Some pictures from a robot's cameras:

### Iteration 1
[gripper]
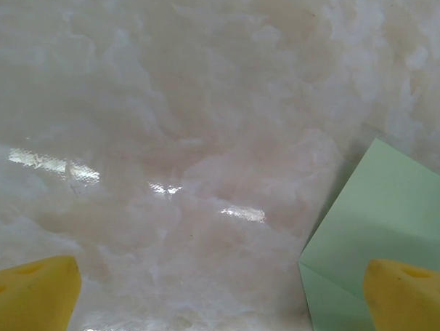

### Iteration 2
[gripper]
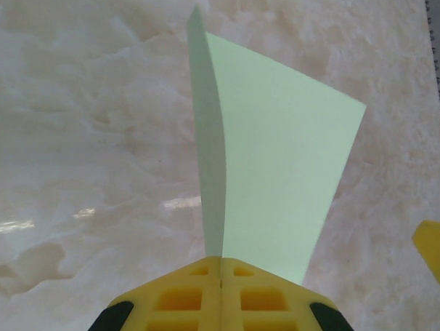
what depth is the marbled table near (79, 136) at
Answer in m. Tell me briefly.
Estimated at 0.202 metres.
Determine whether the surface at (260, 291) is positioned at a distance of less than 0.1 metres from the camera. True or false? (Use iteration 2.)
True
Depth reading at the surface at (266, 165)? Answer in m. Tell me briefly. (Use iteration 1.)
Roughly 0.184 metres from the viewpoint.
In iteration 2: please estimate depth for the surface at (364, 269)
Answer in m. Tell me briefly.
Roughly 0.342 metres.
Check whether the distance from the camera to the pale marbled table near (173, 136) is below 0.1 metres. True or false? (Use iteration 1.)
False
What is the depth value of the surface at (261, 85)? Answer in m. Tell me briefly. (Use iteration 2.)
Its depth is about 0.125 metres.
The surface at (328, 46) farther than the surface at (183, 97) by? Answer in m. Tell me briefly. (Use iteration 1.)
About 0.031 metres further away.
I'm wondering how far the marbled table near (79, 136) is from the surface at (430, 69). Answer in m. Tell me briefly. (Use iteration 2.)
That's roughly 0.548 metres.
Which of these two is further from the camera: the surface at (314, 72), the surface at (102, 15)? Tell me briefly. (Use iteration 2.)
I think the surface at (314, 72).
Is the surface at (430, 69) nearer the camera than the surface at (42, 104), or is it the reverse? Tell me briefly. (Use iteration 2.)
The surface at (42, 104).
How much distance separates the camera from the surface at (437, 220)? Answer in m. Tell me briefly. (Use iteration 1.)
Its depth is about 0.173 metres.
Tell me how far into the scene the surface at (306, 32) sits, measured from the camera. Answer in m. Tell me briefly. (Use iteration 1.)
The camera is 0.192 metres from the surface at (306, 32).
